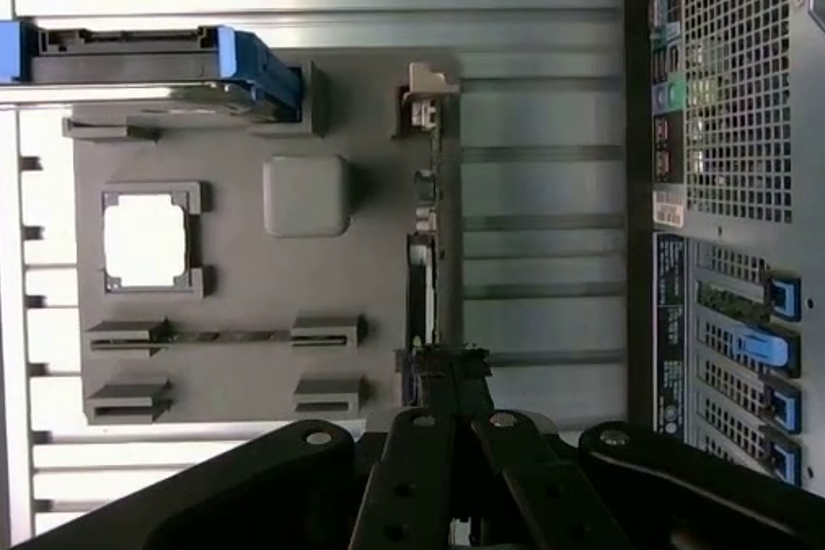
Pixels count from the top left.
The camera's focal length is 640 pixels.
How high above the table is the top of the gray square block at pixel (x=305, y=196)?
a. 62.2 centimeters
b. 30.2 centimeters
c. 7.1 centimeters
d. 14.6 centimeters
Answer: d.
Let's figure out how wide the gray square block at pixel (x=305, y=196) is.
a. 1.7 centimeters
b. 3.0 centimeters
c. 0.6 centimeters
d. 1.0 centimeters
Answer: b.
